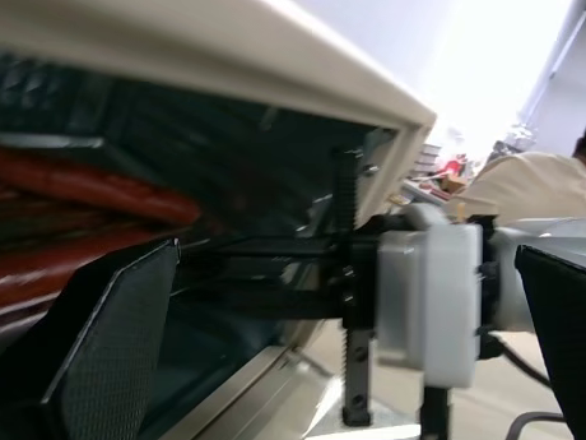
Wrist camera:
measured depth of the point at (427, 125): 26 centimetres
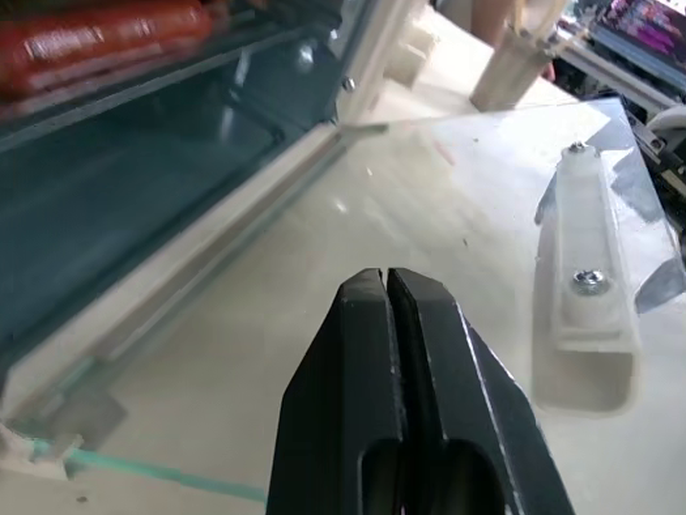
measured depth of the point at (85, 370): 18 centimetres
